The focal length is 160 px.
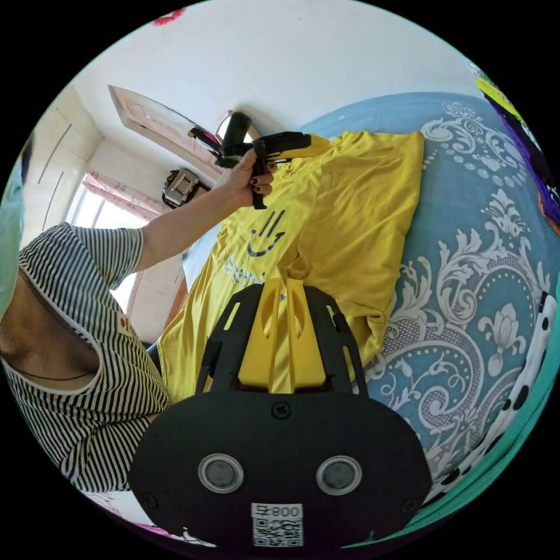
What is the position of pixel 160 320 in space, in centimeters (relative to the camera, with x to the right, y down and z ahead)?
(-288.5, 85.5, 317.0)

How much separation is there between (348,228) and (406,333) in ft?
0.570

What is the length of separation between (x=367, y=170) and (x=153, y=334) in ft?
15.172

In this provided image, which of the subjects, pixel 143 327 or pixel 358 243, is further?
pixel 143 327

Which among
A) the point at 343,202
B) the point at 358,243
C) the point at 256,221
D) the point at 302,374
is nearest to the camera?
the point at 302,374

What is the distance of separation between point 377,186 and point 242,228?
0.451 meters

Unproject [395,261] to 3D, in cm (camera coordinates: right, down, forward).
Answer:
(13.3, -2.7, 16.5)

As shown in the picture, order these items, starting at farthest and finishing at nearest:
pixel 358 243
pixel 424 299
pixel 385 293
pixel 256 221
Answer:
1. pixel 256 221
2. pixel 358 243
3. pixel 385 293
4. pixel 424 299

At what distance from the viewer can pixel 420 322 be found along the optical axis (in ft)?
0.429

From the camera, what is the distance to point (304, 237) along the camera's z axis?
289 millimetres

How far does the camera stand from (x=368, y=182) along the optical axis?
23.2 centimetres

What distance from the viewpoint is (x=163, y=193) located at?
2.050 meters

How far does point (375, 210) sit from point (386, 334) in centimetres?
17.6

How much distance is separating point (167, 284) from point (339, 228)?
152.27 inches

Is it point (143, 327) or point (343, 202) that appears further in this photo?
point (143, 327)

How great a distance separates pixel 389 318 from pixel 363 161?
309mm

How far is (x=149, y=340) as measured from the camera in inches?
121.44

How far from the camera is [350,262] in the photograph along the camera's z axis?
0.214 meters

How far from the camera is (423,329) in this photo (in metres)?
0.126

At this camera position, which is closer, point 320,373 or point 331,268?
point 320,373

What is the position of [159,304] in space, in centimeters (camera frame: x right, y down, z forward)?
(-279.4, 45.2, 306.9)

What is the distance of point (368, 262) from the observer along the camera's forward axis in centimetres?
19.4

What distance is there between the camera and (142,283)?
273.3cm
